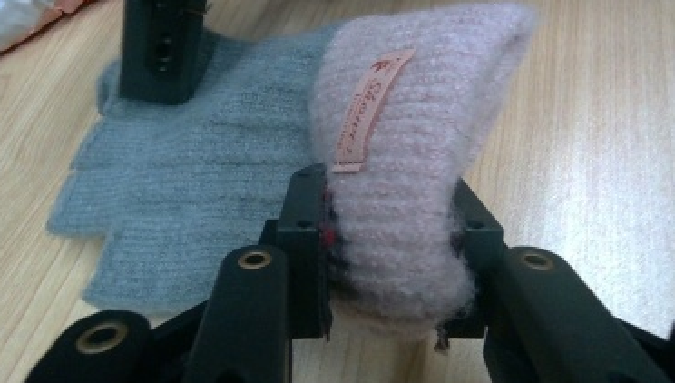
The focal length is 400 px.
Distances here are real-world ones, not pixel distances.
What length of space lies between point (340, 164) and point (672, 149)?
106mm

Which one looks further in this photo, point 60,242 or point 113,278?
point 60,242

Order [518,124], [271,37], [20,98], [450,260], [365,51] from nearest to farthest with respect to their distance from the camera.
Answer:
[450,260] < [365,51] < [518,124] < [271,37] < [20,98]

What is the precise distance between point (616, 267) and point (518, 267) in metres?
0.060

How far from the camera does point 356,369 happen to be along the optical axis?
112 millimetres

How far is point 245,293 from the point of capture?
0.209 feet

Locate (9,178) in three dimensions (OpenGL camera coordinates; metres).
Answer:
(-0.145, 0.006, -0.173)

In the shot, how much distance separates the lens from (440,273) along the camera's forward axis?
3.04 inches

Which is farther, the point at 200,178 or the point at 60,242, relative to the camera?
the point at 60,242

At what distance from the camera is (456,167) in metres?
0.085

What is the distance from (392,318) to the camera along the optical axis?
84 millimetres

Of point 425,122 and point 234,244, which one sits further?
point 234,244

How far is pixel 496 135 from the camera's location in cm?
13.4

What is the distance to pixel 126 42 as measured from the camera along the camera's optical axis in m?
0.137

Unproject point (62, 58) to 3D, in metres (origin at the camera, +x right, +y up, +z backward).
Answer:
(-0.144, 0.069, -0.203)

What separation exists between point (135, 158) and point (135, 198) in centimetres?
2.1

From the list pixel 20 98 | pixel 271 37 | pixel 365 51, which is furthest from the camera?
pixel 20 98

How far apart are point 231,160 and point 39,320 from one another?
91 mm

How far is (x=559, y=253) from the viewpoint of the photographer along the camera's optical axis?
0.114 metres

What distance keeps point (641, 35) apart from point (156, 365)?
17.8cm

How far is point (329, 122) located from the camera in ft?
0.340

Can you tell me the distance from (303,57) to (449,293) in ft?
0.339

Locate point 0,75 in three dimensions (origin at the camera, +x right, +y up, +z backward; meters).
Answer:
(-0.181, 0.062, -0.208)
